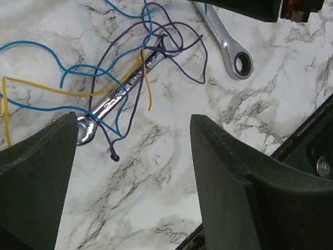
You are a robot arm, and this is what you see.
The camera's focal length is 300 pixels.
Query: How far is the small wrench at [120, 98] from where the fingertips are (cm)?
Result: Approximately 12.8 cm.
